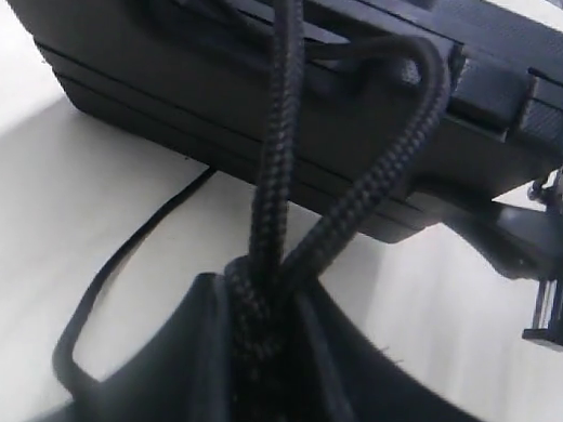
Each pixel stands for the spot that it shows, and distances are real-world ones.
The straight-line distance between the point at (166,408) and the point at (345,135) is 21.0 centimeters.
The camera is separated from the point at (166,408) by 6.5 centimeters.
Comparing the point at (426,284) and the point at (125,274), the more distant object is the point at (426,284).
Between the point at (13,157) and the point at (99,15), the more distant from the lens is the point at (13,157).
